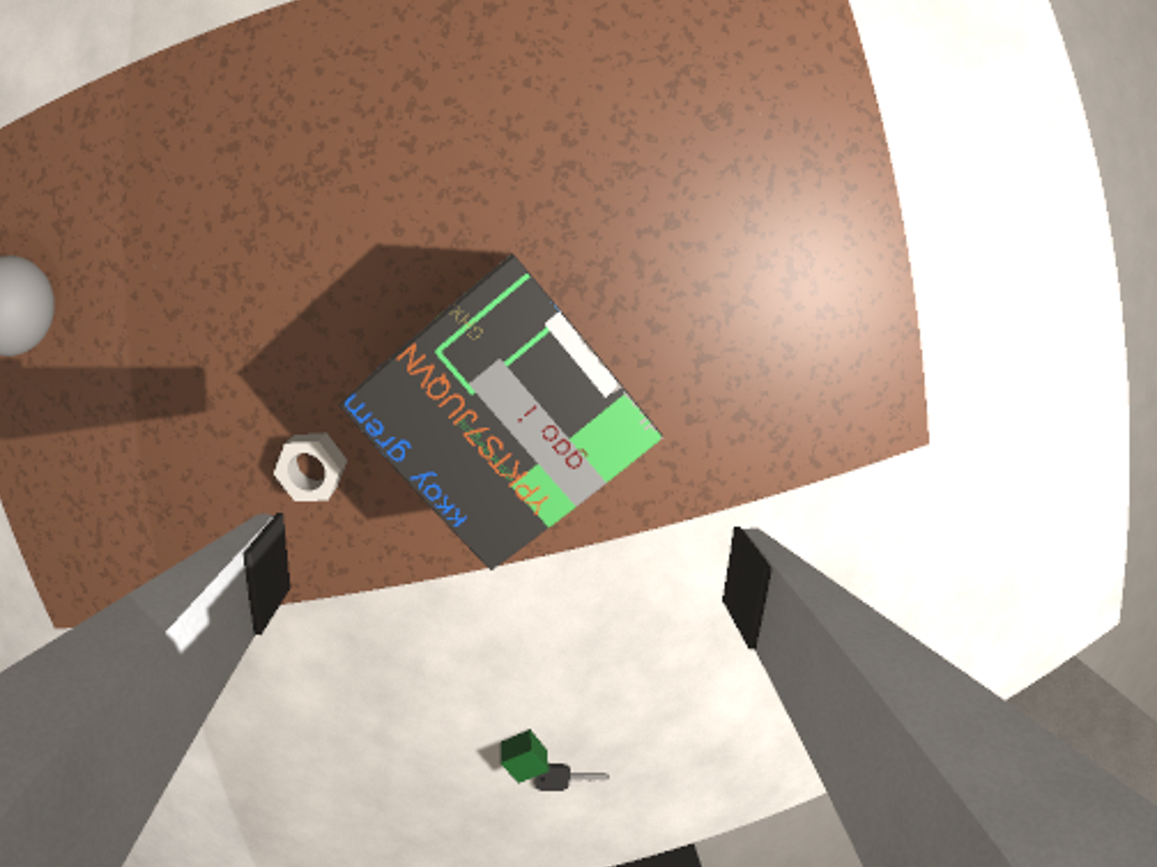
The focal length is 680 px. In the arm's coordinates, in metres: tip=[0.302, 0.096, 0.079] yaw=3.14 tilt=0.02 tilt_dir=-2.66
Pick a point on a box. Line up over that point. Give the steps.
Box: pixel (500, 415)
Where the gripper would land: (506, 405)
Offset right in the image ≈ -0.002 m
Offset up in the image ≈ -0.004 m
Image right, in the arm's axes = (cos(yaw), sin(yaw)) = (cos(3.14), sin(3.14)) = (-1.000, 0.002)
Image up, in the arm's axes = (-sin(yaw), cos(yaw)) = (-0.002, -1.000)
Move = offset right × image right + offset up × image up = -0.002 × (-1.000, 0.002) + (-0.004) × (-0.002, -1.000) = (0.002, 0.004) m
Goal = tip + move = (0.302, 0.096) + (0.002, 0.004) = (0.304, 0.100) m
Length of the move = √(0.002² + 0.004²) = 0.004 m
Lined up to begin with (within 0.02 m)? 0.004 < 0.02, so yes
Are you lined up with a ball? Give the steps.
Ball: pixel (8, 304)
Where the gripper would land: (506, 405)
Offset right in the image ≈ -0.264 m
Offset up in the image ≈ 0.035 m
Image right, in the arm's axes = (cos(yaw), sin(yaw)) = (cos(3.14), sin(3.14)) = (-1.000, 0.002)
Image up, in the arm's axes = (-sin(yaw), cos(yaw)) = (-0.002, -1.000)
Move = offset right × image right + offset up × image up = -0.264 × (-1.000, 0.002) + 0.035 × (-0.002, -1.000) = (0.264, -0.036) m
Goal = tip + move = (0.302, 0.096) + (0.264, -0.036) = (0.566, 0.060) m
Length of the move = √(0.264² + (-0.036)²) = 0.266 m
Lined up (within 0.02 m)? 0.266 ≥ 0.02, so no
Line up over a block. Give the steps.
Block: pixel (523, 755)
Where the gripper would land: (506, 405)
Offset right in the image ≈ 0.015 m
Offset up in the image ≈ -0.235 m
Image right, in the arm's axes = (cos(yaw), sin(yaw)) = (cos(3.14), sin(3.14)) = (-1.000, 0.002)
Image up, in the arm's axes = (-sin(yaw), cos(yaw)) = (-0.002, -1.000)
Move = offset right × image right + offset up × image up = 0.015 × (-1.000, 0.002) + (-0.235) × (-0.002, -1.000) = (-0.015, 0.235) m
Goal = tip + move = (0.302, 0.096) + (-0.015, 0.235) = (0.287, 0.331) m
Length of the move = √((-0.015)² + 0.235²) = 0.235 m
Lined up to begin with (within 0.02 m)? 0.235 ≥ 0.02, so no
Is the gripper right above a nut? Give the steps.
Nut: pixel (297, 479)
Where the gripper would land: (506, 405)
Offset right in the image ≈ -0.110 m
Offset up in the image ≈ -0.062 m
Image right, in the arm's axes = (cos(yaw), sin(yaw)) = (cos(3.14), sin(3.14)) = (-1.000, 0.002)
Image up, in the arm's axes = (-sin(yaw), cos(yaw)) = (-0.002, -1.000)
Move = offset right × image right + offset up × image up = -0.110 × (-1.000, 0.002) + (-0.062) × (-0.002, -1.000) = (0.110, 0.062) m
Goal = tip + move = (0.302, 0.096) + (0.110, 0.062) = (0.412, 0.158) m
Length of the move = √(0.110² + 0.062²) = 0.126 m
Lined up (within 0.02 m)? 0.126 ≥ 0.02, so no
